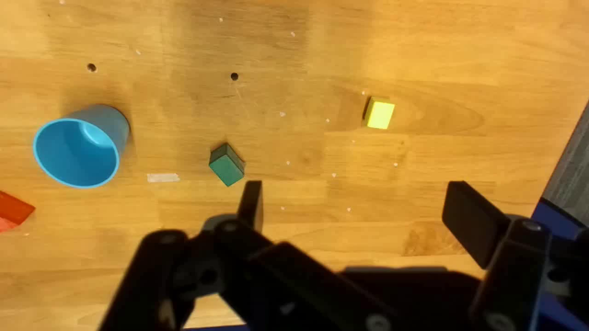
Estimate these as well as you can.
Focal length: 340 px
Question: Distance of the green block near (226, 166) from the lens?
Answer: Roughly 42.0 cm

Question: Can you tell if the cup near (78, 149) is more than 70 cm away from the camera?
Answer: No

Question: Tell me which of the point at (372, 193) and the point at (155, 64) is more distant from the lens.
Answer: The point at (372, 193)

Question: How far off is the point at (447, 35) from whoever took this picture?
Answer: Roughly 41.9 cm

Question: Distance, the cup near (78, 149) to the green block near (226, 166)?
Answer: Roughly 16.6 cm

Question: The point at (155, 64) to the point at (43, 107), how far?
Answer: Roughly 14.0 cm

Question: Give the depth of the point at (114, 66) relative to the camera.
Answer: Roughly 38.3 cm

